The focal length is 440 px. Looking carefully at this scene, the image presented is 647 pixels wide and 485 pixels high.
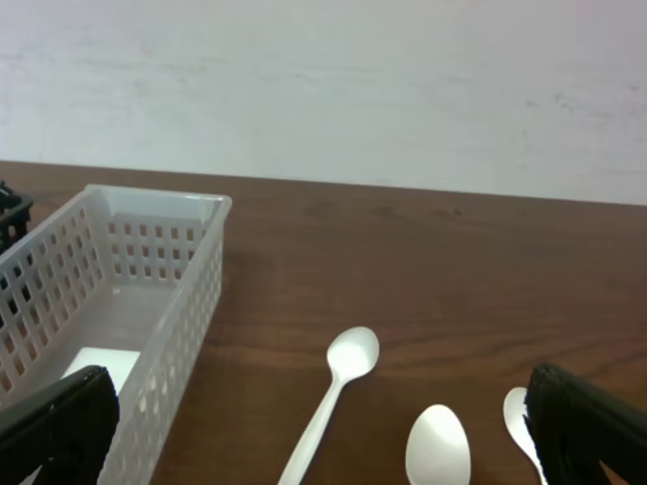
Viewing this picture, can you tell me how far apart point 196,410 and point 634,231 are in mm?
574

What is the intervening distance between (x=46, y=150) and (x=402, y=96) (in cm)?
49.1

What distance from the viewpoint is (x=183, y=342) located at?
0.275m

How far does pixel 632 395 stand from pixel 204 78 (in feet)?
1.781

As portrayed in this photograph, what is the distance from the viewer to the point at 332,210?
54.9 centimetres

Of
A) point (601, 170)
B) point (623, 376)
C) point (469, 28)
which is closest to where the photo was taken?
point (623, 376)

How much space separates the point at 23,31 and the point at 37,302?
15.72 inches

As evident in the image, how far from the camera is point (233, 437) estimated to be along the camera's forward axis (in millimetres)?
271

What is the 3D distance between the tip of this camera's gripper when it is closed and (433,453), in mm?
208

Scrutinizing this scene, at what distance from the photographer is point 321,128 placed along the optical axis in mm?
582

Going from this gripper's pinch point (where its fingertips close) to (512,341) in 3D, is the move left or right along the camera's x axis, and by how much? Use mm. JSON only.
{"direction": "right", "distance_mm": 161}

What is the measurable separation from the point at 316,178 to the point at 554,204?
13.38 inches

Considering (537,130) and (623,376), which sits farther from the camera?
(537,130)

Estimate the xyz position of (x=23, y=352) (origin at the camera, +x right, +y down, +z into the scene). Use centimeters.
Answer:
(-20.2, 7.4, 28.8)

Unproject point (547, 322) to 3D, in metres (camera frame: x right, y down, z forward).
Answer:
(0.201, 0.072, 0.395)

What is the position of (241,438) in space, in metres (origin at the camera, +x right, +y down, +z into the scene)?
(-0.051, 0.122, 0.270)

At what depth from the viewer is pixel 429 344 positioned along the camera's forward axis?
35.8 cm

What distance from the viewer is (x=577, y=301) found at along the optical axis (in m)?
0.426

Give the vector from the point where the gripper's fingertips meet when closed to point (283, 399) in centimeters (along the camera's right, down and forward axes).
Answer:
(-2.5, 7.3, 20.4)

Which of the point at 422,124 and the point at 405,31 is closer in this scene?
the point at 405,31

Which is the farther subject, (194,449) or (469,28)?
(469,28)

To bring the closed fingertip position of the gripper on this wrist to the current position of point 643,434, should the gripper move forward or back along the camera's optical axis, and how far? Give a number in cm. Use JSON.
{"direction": "back", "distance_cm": 3.0}

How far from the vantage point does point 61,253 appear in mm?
330

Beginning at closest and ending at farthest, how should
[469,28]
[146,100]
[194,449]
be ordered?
[194,449] < [469,28] < [146,100]

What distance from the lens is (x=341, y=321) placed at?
0.373 m

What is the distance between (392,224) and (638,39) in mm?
366

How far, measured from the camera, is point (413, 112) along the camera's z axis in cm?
57.1
